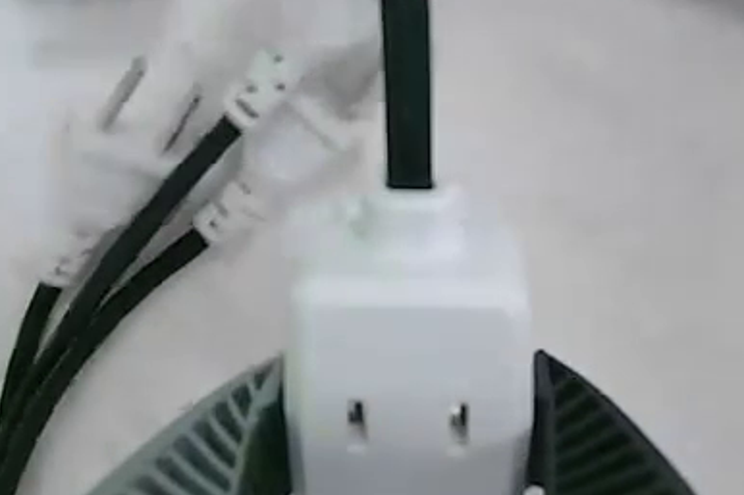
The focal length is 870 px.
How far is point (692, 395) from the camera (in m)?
0.187
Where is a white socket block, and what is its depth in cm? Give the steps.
Position in the image: (409, 351)
Edges: (286, 390), (531, 390)
Size in pixels = 531 - 286 = 245 px
Real size ≈ 3.1 cm
Depth = focal length × real size / size in pixels = 870 × 3.1 / 245 = 11.0 cm
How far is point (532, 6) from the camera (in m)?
0.178
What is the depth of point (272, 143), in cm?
18.7
